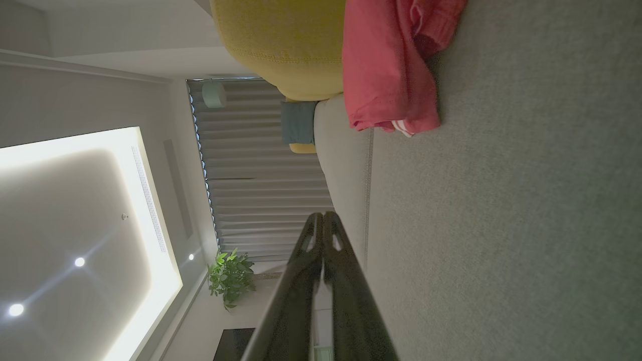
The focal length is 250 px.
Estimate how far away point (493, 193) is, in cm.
14.7
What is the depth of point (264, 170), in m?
3.927
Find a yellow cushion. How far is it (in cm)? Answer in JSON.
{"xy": [282, 34], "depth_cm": 46.8}
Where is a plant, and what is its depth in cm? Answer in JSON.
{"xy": [230, 271], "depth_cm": 360.1}
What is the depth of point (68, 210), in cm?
203.5
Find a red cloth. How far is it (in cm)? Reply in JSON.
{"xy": [397, 30], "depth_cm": 16.9}
